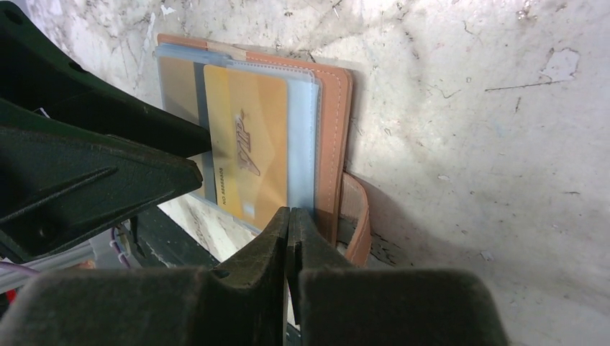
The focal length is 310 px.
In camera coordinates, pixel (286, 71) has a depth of 13 cm.
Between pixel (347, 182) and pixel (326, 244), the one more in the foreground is pixel (326, 244).
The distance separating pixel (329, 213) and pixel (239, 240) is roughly 10 cm.
